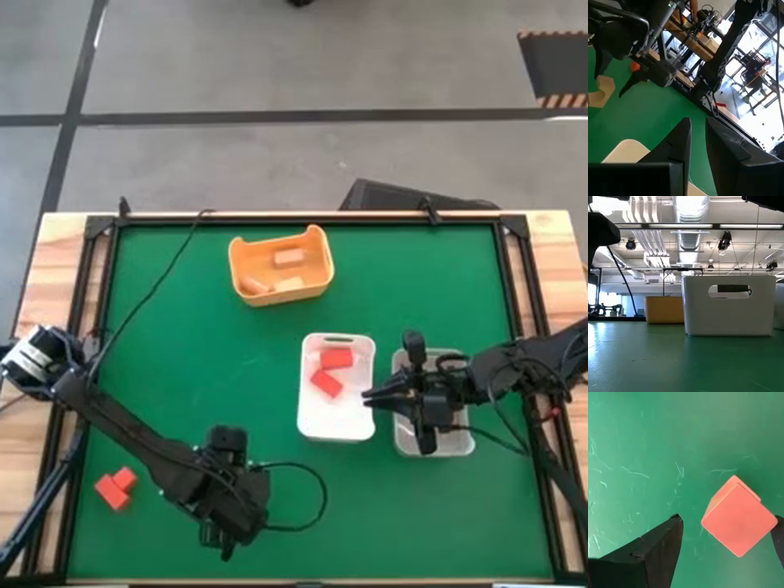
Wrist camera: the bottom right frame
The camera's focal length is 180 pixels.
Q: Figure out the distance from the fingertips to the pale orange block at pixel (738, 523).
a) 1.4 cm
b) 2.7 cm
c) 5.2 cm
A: a
